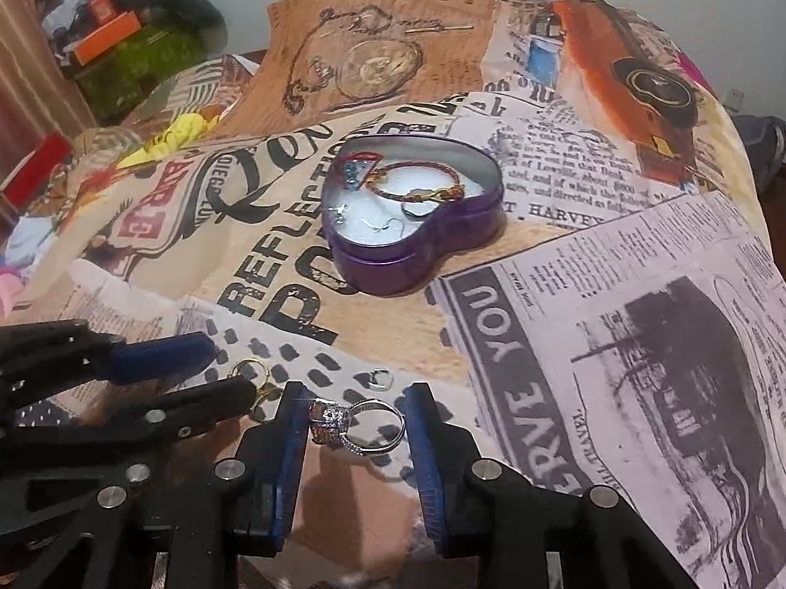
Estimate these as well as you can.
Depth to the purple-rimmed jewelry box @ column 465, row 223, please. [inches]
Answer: Approximately 7.6 inches
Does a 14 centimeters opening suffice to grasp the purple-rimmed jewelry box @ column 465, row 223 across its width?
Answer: Yes
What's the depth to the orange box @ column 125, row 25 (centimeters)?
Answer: Approximately 104.0 centimeters
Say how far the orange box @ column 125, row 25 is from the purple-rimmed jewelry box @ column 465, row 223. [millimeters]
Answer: Approximately 1590 millimeters
